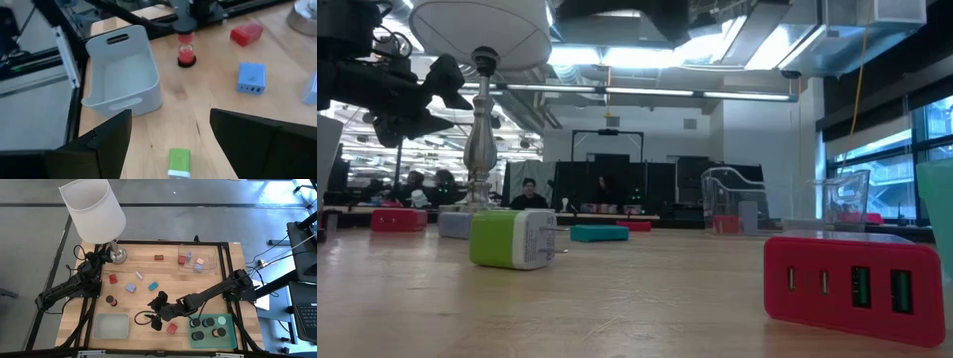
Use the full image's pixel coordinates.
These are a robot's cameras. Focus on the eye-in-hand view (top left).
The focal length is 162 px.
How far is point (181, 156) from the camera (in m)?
0.235
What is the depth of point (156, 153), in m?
0.276
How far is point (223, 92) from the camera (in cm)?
32.1
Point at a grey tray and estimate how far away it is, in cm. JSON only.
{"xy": [124, 70], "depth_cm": 40.2}
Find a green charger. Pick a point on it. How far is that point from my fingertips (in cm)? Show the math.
Where the fingertips would meet: pixel (173, 116), depth ≈ 10.9 cm
Green charger: pixel (179, 161), depth ≈ 23.1 cm
Forward = object depth - fingertip depth = 23.1 - 10.9 = 12.2 cm
Right of the fingertips ≈ 2.0 cm
Down from the fingertips ≈ 8.6 cm
Total distance = sqrt(forward^2 + right^2 + down^2) = sqrt(12.2^2 + 2.0^2 + 8.6^2) = 15.1 cm
